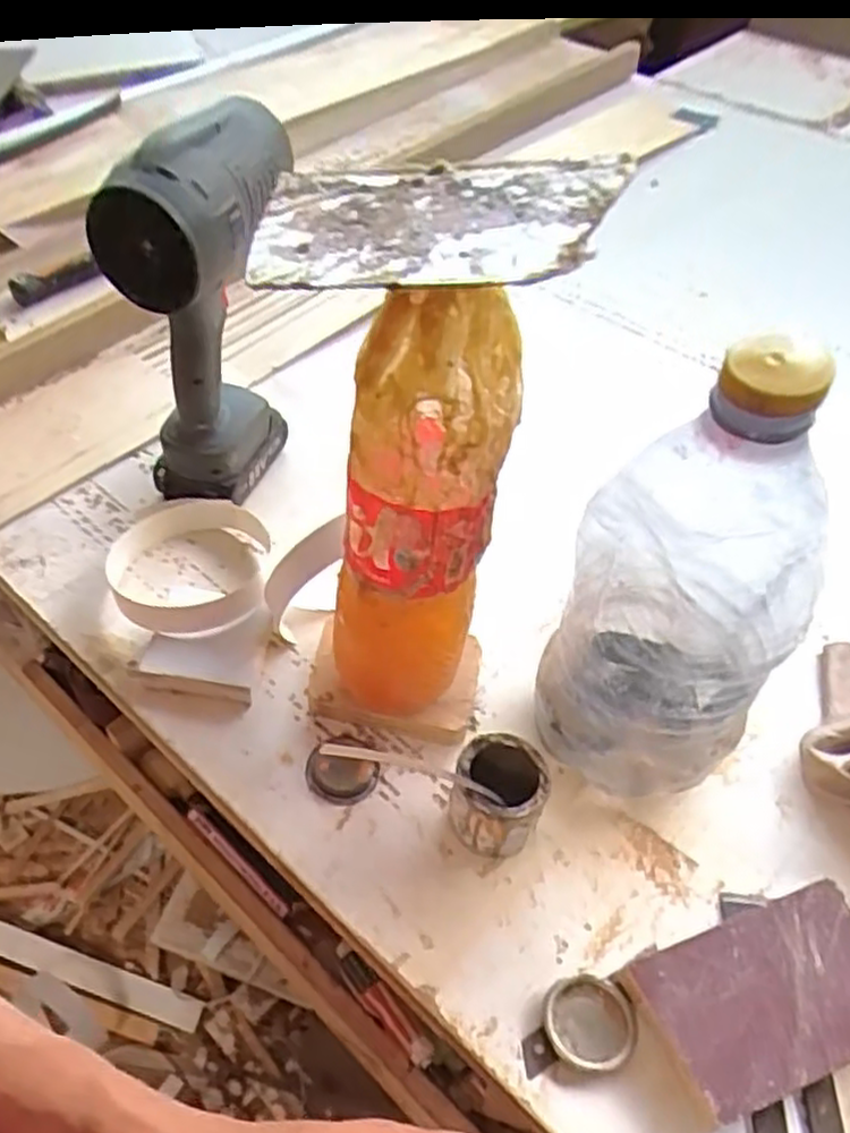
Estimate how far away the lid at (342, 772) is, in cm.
53.2
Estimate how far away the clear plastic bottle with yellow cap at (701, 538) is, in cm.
43.6
